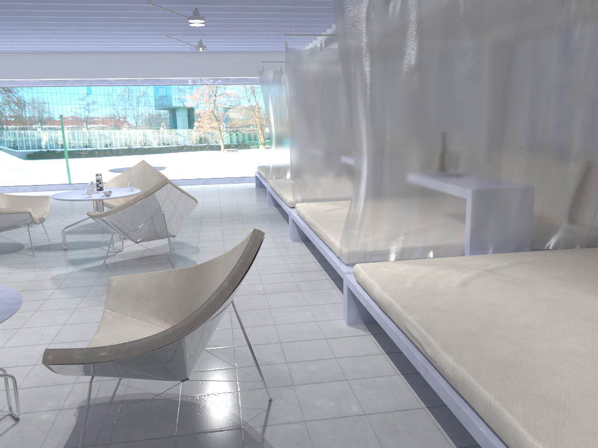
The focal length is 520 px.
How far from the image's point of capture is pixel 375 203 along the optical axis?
2.95 metres

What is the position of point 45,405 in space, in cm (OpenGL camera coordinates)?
(-110, -78, -224)

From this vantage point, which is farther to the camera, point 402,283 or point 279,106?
point 279,106

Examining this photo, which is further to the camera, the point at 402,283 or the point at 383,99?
the point at 383,99

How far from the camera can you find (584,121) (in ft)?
10.1

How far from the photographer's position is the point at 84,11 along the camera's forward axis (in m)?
5.88

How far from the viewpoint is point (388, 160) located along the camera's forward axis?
116 inches

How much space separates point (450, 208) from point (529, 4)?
1217 mm

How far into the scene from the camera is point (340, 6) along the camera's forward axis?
275 cm

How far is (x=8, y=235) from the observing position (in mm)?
5739

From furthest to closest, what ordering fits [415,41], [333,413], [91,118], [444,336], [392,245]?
[91,118] → [392,245] → [415,41] → [333,413] → [444,336]

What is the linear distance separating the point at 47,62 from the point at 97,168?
271 cm

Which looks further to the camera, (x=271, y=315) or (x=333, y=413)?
(x=271, y=315)

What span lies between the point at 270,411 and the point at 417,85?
1.86 m

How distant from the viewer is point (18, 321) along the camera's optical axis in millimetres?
3210

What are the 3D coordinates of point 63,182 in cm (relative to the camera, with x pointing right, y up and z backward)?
(-508, 89, -1118)

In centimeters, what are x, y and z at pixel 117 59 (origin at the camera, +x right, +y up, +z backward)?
(-324, 294, -926)

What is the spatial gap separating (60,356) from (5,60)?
9.09 metres

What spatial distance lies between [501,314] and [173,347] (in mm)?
1282

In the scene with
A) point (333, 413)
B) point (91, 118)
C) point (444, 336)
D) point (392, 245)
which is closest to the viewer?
point (444, 336)

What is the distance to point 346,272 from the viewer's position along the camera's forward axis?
3.05 m

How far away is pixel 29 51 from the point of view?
29.5 feet

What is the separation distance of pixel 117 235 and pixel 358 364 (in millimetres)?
3886
